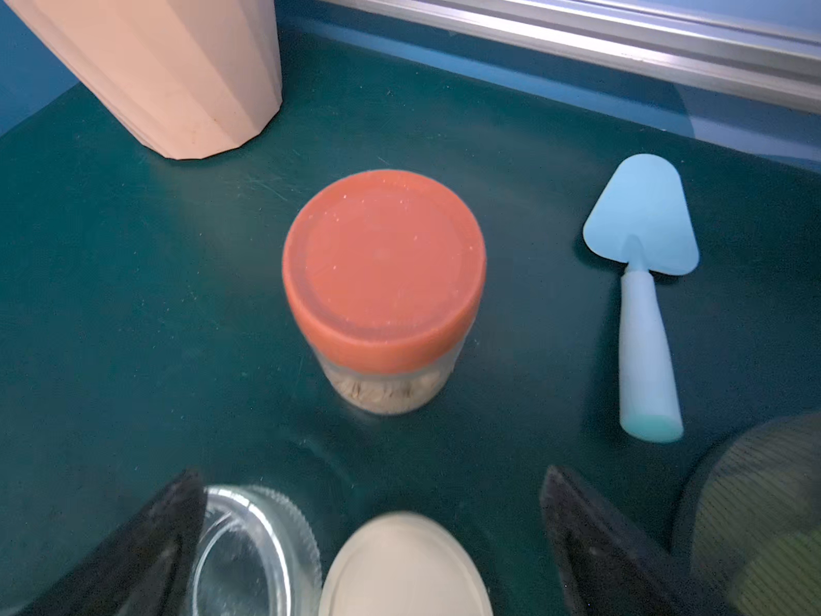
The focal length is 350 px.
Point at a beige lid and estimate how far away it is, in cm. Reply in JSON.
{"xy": [403, 573], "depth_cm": 16.8}
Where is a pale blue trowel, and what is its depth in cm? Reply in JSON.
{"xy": [638, 225], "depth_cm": 25.9}
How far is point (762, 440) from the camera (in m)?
0.177
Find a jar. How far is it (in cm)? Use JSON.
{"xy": [383, 262], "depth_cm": 13.2}
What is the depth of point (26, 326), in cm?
26.0
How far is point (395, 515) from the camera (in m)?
0.181
